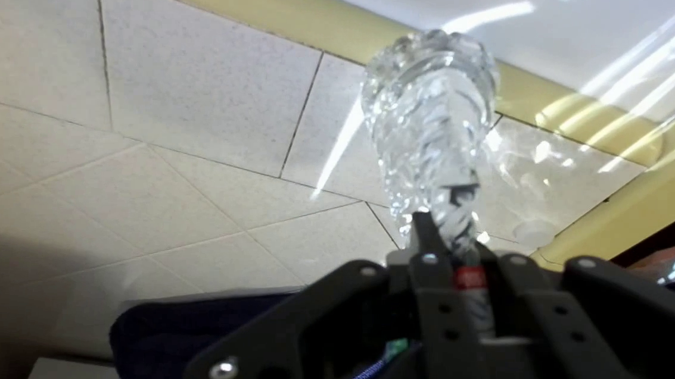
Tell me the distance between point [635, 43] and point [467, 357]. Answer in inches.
About 9.1 in
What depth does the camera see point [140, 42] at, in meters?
About 0.237 m
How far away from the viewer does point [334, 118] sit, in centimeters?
About 26.4 cm
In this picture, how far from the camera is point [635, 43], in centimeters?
About 23.1 cm
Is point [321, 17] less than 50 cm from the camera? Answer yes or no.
Yes
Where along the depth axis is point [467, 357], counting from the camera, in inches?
About 3.1 in
